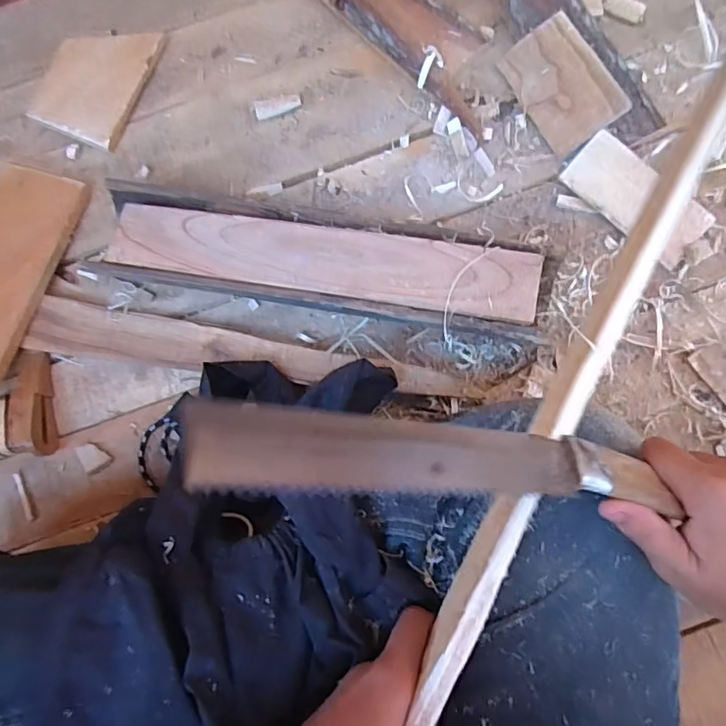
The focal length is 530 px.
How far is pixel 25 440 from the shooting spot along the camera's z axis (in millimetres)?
482

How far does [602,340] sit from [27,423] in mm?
486

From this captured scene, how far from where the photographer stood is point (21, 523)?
1.641ft

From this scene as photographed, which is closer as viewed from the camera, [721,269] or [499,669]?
[499,669]

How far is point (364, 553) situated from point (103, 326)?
350 mm

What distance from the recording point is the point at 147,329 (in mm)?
507

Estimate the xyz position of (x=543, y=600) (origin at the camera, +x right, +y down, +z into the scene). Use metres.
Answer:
(0.099, 0.130, 0.291)

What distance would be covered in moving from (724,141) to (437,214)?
289mm

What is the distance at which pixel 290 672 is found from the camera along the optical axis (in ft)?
0.985

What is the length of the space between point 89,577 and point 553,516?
27.4 cm

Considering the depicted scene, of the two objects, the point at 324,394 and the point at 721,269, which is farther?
the point at 721,269

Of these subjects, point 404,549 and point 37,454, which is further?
point 37,454

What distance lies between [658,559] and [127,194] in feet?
1.664

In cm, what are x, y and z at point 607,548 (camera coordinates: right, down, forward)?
(13.5, 10.2, 29.4)

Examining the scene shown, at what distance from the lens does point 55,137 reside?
0.567 m

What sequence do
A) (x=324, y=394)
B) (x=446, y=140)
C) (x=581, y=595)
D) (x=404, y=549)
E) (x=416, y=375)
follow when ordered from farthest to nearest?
(x=446, y=140)
(x=416, y=375)
(x=324, y=394)
(x=404, y=549)
(x=581, y=595)

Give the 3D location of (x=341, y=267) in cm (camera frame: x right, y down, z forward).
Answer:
(-1.9, -8.4, 46.7)

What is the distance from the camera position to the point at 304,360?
0.496m

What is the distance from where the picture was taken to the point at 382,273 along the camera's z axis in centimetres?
46.2

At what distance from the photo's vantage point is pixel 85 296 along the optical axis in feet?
1.781

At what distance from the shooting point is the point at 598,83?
501mm

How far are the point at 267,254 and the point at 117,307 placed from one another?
162 mm

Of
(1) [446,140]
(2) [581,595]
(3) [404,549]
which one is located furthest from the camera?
(1) [446,140]
